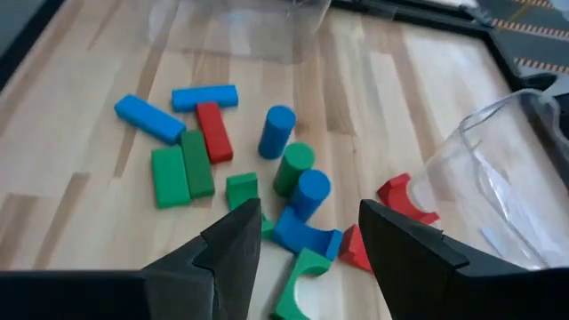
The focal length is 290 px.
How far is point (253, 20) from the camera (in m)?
0.456
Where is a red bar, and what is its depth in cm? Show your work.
Location: (208, 112)
Edge pixels: (204, 135), (225, 128)
Size in the image = √((225 - 204)² + (135 - 128)²) = 22 px
Physical size ≈ 2.4 cm
Distance = focal length · physical size / size in the image = 290 · 2.4 / 22 = 31.6 cm
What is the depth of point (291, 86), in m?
0.399
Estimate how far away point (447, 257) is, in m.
0.062
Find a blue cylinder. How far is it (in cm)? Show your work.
Location: (279, 121)
Edge pixels: (263, 129), (289, 135)
Size in the image = √((289 - 263)² + (135 - 129)²) = 27 px
Physical size ≈ 2.7 cm
Distance = focal length · physical size / size in the image = 290 · 2.7 / 27 = 29.0 cm
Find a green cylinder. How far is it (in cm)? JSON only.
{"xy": [297, 161], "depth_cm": 26.6}
